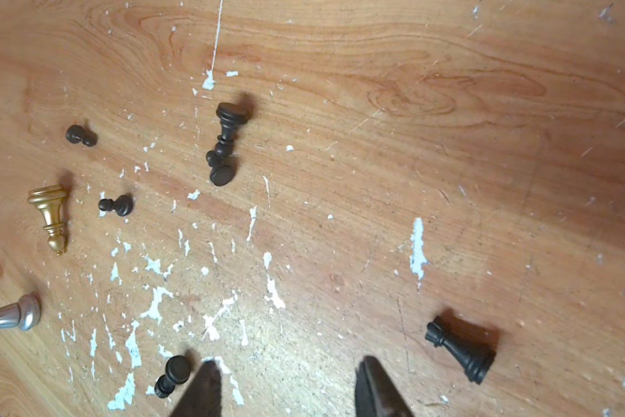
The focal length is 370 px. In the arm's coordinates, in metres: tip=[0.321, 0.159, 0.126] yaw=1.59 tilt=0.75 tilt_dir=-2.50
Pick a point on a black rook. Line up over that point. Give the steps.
Black rook: pixel (464, 353)
Going straight down, the gripper lands at: (396, 299)
Gap right in the picture ≈ 0.033 m
Gap up in the picture ≈ -0.017 m
Picture right, in the arm's axes = (cos(yaw), sin(yaw)) = (cos(1.59), sin(1.59)) = (-0.019, 1.000)
Picture up, in the arm's axes = (-sin(yaw), cos(yaw)) = (-1.000, -0.019)
Move = gap right × picture right + gap up × picture up = 0.033 × (-0.019, 1.000) + (-0.017) × (-1.000, -0.019) = (0.016, 0.033) m
Target = tip + move = (0.321, 0.159) + (0.016, 0.033) = (0.337, 0.192) m
Distance to move = √(0.016² + 0.033²) = 0.037 m
Lined up to begin with (within 0.02 m)? 0.037 ≥ 0.02, so no
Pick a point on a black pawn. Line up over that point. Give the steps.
Black pawn: pixel (171, 376)
Going straight down, the gripper lands at: (396, 299)
Gap right in the picture ≈ -0.142 m
Gap up in the picture ≈ -0.057 m
Picture right, in the arm's axes = (cos(yaw), sin(yaw)) = (cos(1.59), sin(1.59)) = (-0.019, 1.000)
Picture up, in the arm's axes = (-sin(yaw), cos(yaw)) = (-1.000, -0.019)
Move = gap right × picture right + gap up × picture up = -0.142 × (-0.019, 1.000) + (-0.057) × (-1.000, -0.019) = (0.060, -0.141) m
Target = tip + move = (0.321, 0.159) + (0.060, -0.141) = (0.381, 0.018) m
Distance to move = √(0.060² + (-0.141)²) = 0.153 m
Lined up to begin with (within 0.02 m)? 0.153 ≥ 0.02, so no
